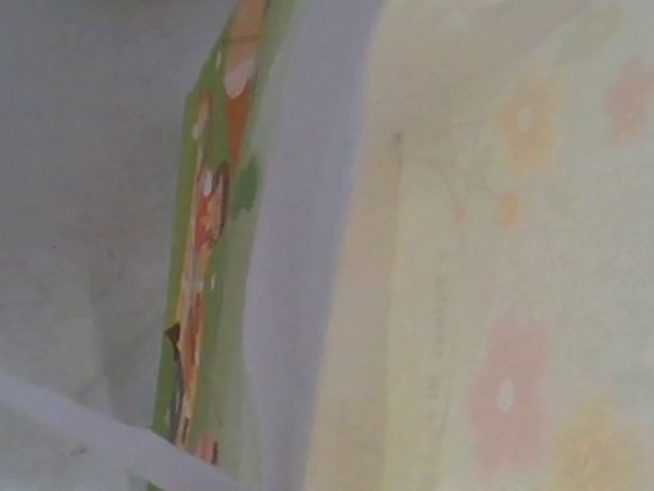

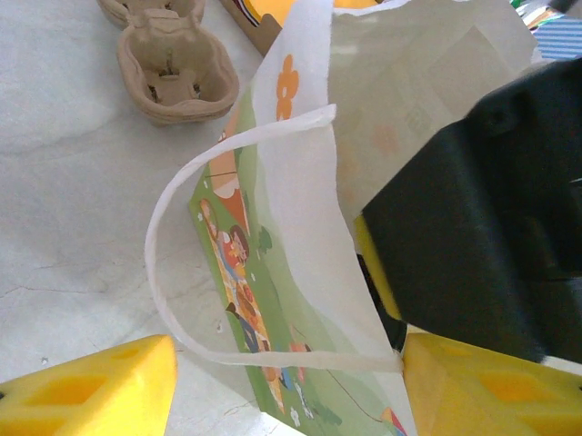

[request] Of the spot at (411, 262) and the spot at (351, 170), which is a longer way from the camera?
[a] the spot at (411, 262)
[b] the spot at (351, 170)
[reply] b
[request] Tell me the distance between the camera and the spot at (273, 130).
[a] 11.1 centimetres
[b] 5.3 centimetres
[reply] a
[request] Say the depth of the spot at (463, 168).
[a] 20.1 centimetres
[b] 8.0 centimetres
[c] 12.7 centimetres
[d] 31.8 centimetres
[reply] b
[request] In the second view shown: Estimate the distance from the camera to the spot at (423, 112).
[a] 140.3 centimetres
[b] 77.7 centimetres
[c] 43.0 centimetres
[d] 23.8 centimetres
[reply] d
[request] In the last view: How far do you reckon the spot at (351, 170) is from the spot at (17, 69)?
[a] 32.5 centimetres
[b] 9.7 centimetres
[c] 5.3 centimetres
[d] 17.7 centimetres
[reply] a
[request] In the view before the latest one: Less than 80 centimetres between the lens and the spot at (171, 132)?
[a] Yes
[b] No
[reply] a
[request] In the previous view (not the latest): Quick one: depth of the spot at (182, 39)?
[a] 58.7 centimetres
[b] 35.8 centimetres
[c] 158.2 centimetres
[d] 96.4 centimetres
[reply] b
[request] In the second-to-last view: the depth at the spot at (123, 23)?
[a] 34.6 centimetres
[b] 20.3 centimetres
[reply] a
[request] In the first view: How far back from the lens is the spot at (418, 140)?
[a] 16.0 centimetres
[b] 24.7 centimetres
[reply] b
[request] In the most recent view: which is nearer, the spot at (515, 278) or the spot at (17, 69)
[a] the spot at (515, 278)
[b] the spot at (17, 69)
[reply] a
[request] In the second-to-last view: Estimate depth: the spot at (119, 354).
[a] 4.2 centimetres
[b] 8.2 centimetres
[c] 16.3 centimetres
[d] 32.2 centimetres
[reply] d
